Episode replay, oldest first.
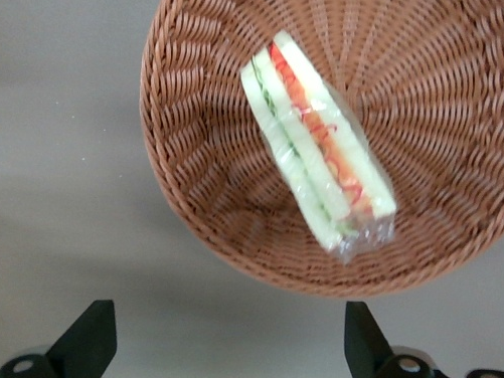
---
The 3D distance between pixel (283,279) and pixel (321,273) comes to 3 centimeters.
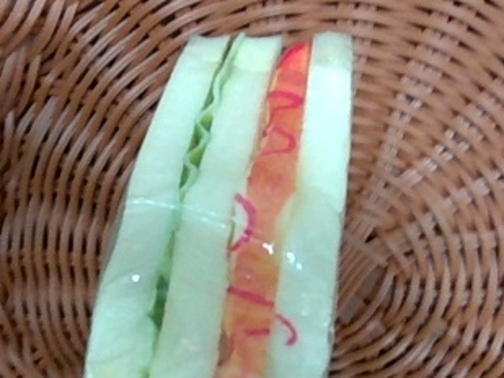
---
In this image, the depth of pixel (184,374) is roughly 12 centimeters.
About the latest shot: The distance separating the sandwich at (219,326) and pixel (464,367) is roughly 12 centimeters.
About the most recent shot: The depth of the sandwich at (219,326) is 12 centimeters.
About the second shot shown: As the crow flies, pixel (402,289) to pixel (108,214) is 10 centimeters.
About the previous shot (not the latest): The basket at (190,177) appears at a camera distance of 31 centimeters.
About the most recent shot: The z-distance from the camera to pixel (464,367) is 20 centimeters.
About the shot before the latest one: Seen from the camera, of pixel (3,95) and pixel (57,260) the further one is pixel (57,260).
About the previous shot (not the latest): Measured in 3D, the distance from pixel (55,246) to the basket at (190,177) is 18 centimeters.
